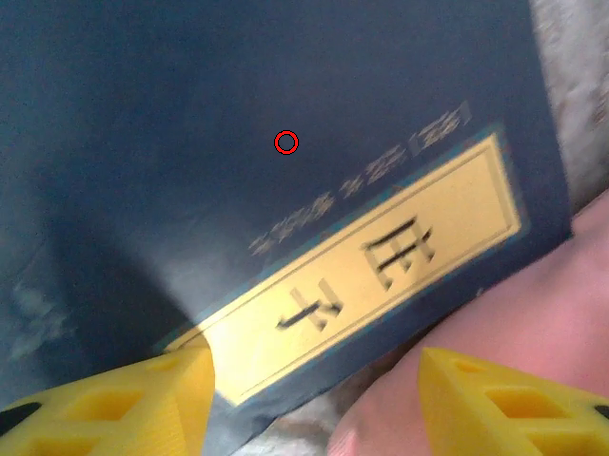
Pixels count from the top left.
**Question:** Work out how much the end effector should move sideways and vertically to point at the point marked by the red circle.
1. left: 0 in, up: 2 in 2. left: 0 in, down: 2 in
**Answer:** 1

